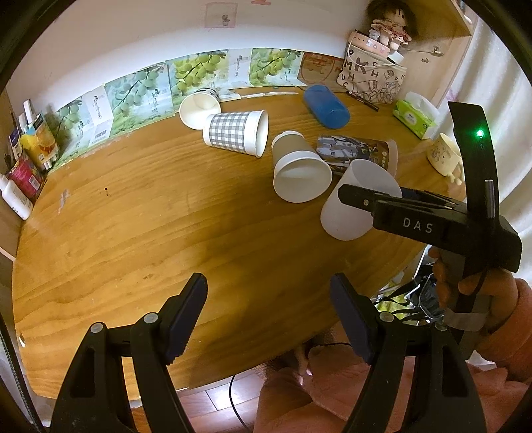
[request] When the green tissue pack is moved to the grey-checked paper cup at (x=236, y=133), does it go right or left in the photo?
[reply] Left.
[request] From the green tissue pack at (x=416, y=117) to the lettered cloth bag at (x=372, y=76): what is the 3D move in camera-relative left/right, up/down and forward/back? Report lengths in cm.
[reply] Left by 12.8 cm, up by 11.3 cm, forward by 0.1 cm.
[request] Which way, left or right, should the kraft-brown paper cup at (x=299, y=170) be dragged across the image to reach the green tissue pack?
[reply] Right.
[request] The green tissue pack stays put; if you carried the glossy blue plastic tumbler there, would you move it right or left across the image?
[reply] Right.
